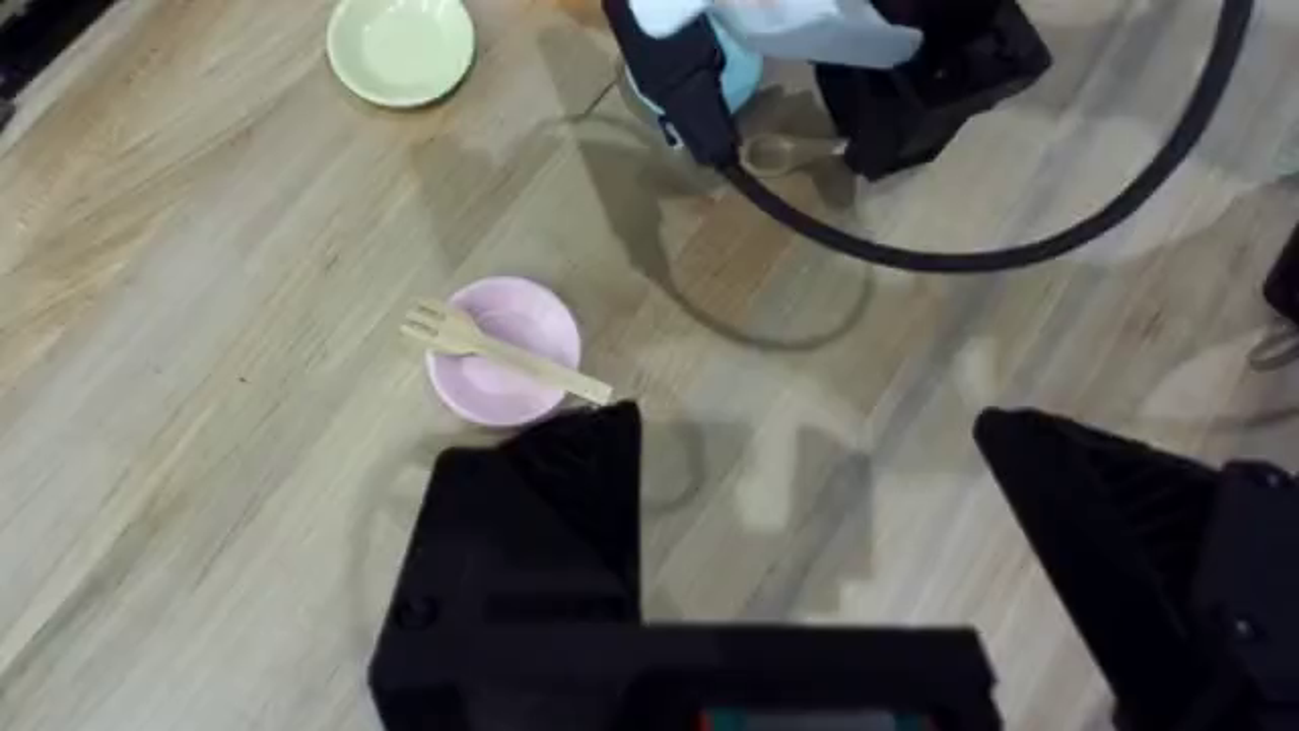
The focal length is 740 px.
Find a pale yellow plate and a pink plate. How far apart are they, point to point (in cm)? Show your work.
Pale yellow plate: pixel (402, 45), depth ≈ 41.5 cm
Pink plate: pixel (471, 382), depth ≈ 38.7 cm
Difference across the image ≈ 19.4 cm
Depth difference = 41.5 − 38.7 = 2.8 cm
Total distance = √(difference across the image² + depth difference²) = √(19.4² + 2.8²) = 19.6 cm
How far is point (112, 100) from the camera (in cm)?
39.9
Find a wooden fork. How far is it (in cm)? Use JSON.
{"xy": [500, 354], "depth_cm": 38.0}
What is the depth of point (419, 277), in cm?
39.7
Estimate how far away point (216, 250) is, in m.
0.390
